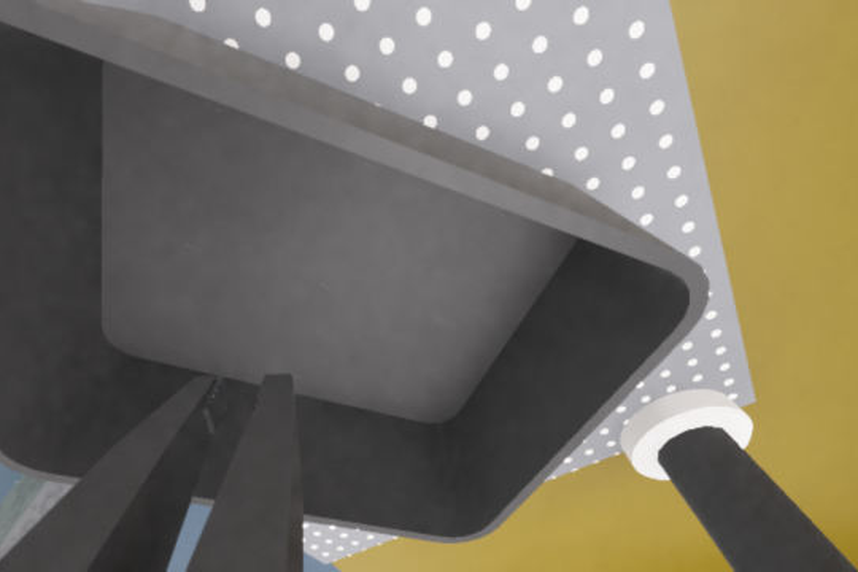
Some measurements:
**Does the bin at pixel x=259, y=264 lie closer than 210 millimetres to the tips of the claw? Yes or no?**
yes

**how far forward must the claw go to be level with pixel x=239, y=390
Answer in millimeters. Leave out the unit.**
92

**Describe the move, relative to the hand, that would put the fingertips at pixel x=458, y=32. Answer in millimeters. Leave out the unit. Positive means right and up and forward.**
+88, +120, +93

**Forward distance along the tool axis, fingertips to pixel x=761, y=232 (millimeters)? Leave out the unit.**
98

**I'm the arm. In my wrist camera, how far is pixel x=239, y=390 above or below where I'm pointing (millimeters)? Leave out the unit. Use signs: + is up.**
-88

